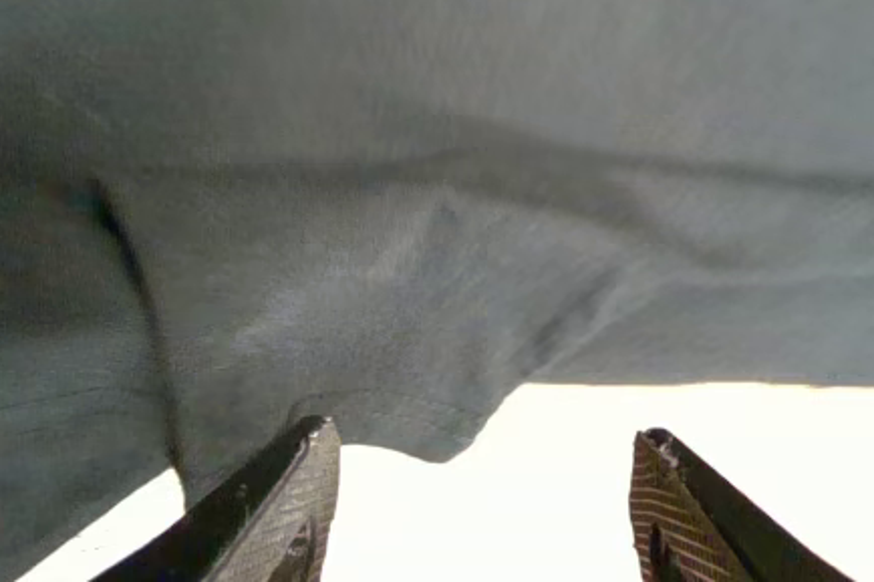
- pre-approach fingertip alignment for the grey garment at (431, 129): left by 1.5 cm; up by 1.7 cm
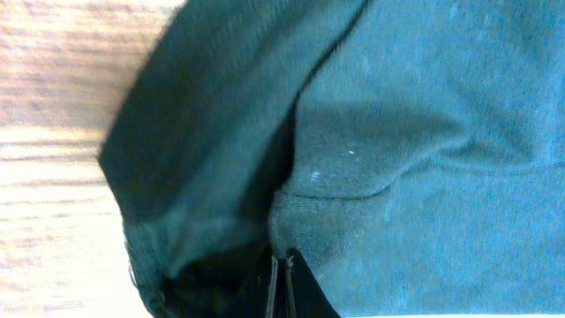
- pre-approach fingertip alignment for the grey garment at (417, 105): right by 5.5 cm; up by 4.1 cm
